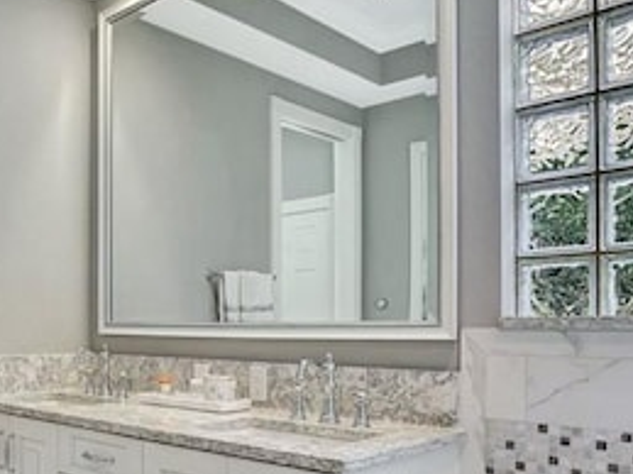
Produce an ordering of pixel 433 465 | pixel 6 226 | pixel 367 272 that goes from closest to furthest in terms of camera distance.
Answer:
pixel 433 465 → pixel 367 272 → pixel 6 226

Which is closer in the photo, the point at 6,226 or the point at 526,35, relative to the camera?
the point at 526,35

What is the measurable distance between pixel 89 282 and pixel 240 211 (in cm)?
87

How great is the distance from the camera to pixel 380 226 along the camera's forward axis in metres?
2.28

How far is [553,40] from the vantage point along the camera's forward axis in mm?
2128

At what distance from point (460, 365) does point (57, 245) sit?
1725mm

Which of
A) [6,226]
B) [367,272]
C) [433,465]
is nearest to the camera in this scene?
[433,465]

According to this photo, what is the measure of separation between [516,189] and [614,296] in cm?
36

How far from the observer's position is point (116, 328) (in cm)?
292

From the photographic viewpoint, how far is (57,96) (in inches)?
118

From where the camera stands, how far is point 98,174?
121 inches

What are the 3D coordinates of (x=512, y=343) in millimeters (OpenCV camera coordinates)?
(483, 286, 2015)

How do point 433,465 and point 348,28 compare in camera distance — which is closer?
point 433,465

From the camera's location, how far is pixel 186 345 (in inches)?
106

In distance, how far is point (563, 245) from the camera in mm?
2038

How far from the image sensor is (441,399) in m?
2.09

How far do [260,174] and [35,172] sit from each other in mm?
986

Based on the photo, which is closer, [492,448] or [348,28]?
[492,448]

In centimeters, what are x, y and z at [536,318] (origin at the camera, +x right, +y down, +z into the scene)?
(53, 22, 198)

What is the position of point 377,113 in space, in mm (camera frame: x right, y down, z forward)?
(157, -355, 2307)

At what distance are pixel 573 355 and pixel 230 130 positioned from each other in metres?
1.38

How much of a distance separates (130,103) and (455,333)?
169cm

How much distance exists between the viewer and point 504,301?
2.05 metres
